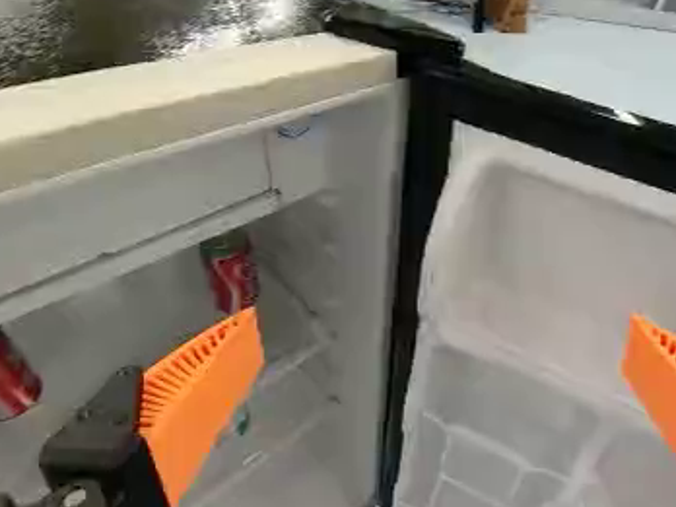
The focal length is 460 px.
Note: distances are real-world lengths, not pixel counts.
From the spot at pixel column 517, row 506 to the spot at pixel column 457, row 403 it is 140 millimetres.
From the spot at pixel column 420, row 189 to the spot at pixel column 655, row 348 it is 230 millimetres.
From the spot at pixel column 43, row 323 to the spot at pixel column 544, row 300 it is 613 millimetres.
The range from the camera to the spot at pixel column 420, row 189 is 349 millimetres.
From where the picture was taken, the spot at pixel column 544, row 300 is about 333 millimetres away.
In camera coordinates, the spot at pixel column 655, row 348 has a depth of 139 millimetres.
The spot at pixel column 517, row 506 sits 431 millimetres from the camera.
